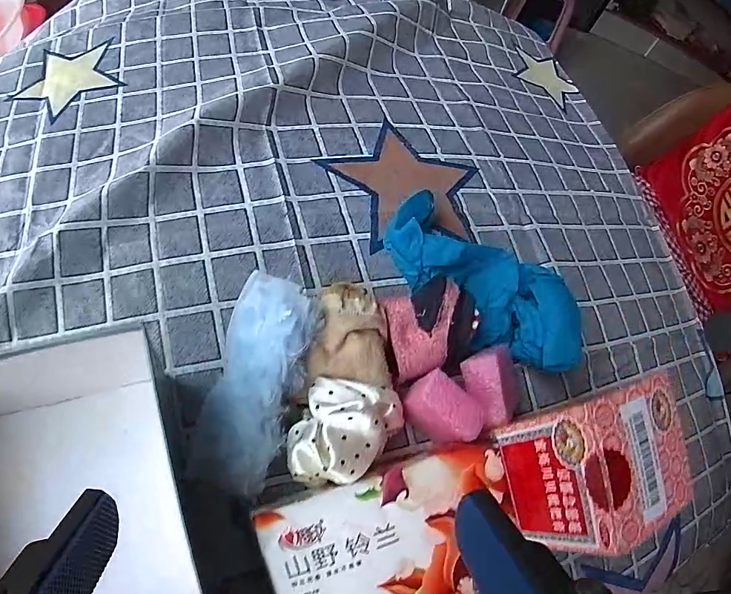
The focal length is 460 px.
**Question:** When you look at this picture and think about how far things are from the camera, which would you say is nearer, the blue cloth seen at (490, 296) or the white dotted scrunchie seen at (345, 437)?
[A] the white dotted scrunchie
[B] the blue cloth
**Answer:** [A]

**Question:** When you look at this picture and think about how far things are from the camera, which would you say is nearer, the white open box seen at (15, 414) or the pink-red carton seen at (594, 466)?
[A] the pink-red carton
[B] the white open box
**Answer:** [A]

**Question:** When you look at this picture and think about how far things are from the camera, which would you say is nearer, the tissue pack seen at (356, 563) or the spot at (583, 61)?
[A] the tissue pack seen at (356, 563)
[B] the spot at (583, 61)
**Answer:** [A]

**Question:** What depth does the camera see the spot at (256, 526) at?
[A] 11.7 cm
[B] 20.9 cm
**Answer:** [B]

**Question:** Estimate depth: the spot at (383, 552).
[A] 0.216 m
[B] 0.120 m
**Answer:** [A]

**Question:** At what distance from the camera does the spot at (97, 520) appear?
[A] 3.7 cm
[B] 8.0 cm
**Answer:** [B]

